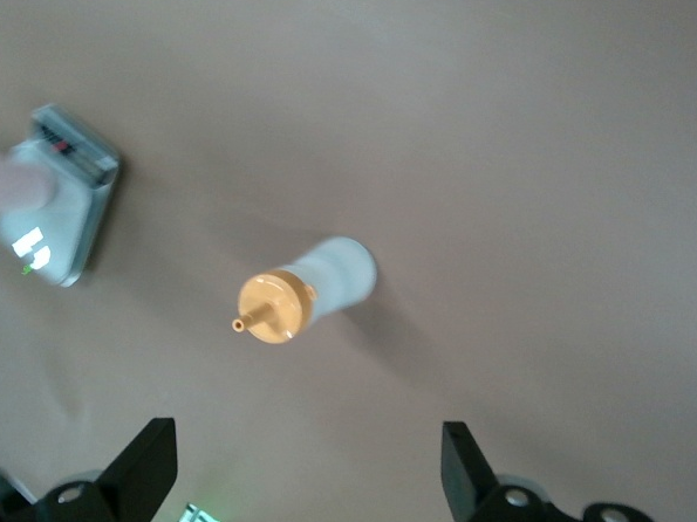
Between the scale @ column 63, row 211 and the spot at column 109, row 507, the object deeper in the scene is the scale @ column 63, row 211.
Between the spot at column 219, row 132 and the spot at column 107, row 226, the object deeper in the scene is the spot at column 107, row 226.
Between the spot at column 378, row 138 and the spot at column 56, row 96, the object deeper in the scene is the spot at column 56, row 96.
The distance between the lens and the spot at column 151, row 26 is 52.1 centimetres.
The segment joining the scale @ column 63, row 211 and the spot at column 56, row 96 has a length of 15.8 centimetres.
